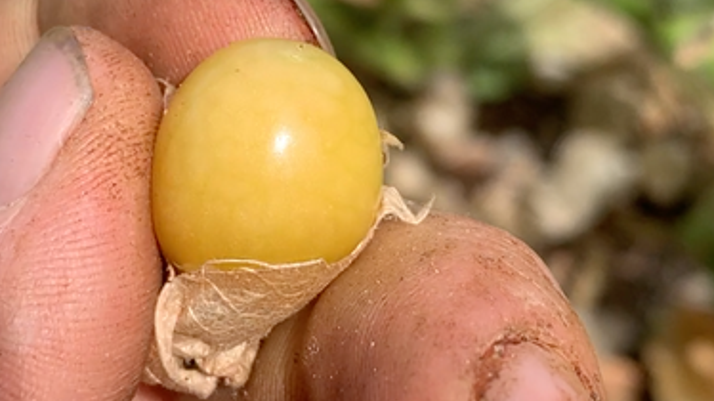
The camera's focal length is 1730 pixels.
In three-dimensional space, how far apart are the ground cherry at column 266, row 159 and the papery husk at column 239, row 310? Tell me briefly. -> Around 0.014 m.
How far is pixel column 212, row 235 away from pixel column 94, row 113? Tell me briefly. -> Close to 0.011 m.
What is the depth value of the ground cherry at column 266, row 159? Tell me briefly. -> About 0.112 m from the camera.
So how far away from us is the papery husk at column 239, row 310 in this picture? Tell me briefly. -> Depth: 0.120 m.
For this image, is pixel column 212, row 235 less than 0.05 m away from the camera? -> No
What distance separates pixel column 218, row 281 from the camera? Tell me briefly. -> Roughly 0.117 m from the viewpoint.
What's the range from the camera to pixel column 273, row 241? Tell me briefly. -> 0.114 m, roughly.
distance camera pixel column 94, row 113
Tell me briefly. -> The depth is 0.116 m.
